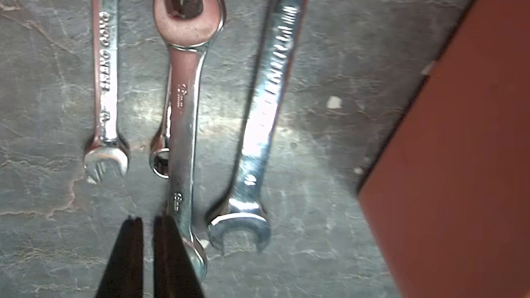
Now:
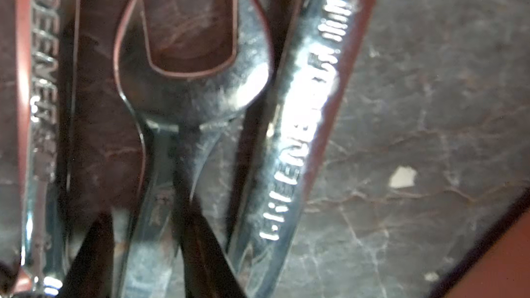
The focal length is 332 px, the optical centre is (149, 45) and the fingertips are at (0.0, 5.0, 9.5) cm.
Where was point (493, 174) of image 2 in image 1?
[381, 103]
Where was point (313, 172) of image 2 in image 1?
[285, 89]
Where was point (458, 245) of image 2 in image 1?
[370, 149]
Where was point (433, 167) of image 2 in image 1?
[349, 97]
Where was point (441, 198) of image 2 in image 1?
[356, 117]
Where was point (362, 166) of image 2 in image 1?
[312, 94]
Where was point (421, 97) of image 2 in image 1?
[338, 58]
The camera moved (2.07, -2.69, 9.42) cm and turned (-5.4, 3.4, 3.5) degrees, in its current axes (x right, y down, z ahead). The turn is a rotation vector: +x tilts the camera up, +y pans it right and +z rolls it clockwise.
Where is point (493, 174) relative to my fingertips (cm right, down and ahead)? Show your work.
Match in image 1: (381, 103)
Lens distortion: small
With the camera's turn undone = (381, 103) rotated by (5.4, -3.4, -3.5) degrees = (353, 57)
Disparity in x = 353 − 493 = -140 px
Pixels from centre = 353 − 149 = 204 px
Depth = (focal length × move right − pixels from centre × move ahead) / disparity = (332 × 2.07 − 204 × 9.42) / (-140) = (687.24 − 1921.68) / (-140) = -1234.44 / (-140) = 8.8 cm
Right of the camera ≈ 9.2 cm
Down from the camera ≈ 3.2 cm
Offset = (right, down, depth) − fingertips = (9.2, 3.2, 8.8) − (0.0, 5.0, 9.5) = (9.2, -1.8, -0.7) cm
Between the fingers? no
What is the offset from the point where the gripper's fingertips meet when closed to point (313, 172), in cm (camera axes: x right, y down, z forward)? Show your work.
Match in image 1: (285, 89)
Lens distortion: small
With the camera's turn undone = (285, 89) rotated by (5.4, -3.4, -3.5) degrees = (263, 49)
Disparity in y = 49 − 172 = -123 px
Pixels from centre = 49 − 45 = 4 px
Depth = (focal length × move down − pixels from centre × move ahead) / disparity = (332 × (-2.69) − 4 × 9.42) / (-123) = (-893.08 − 37.68) / (-123) = -930.76 / (-123) = 7.6 cm
Right of the camera ≈ 3.7 cm
Down from the camera ≈ 2.7 cm
Offset = (right, down, depth) − fingertips = (3.7, 2.7, 7.6) − (0.0, 5.0, 9.5) = (3.7, -2.3, -1.9) cm
Between the fingers? no
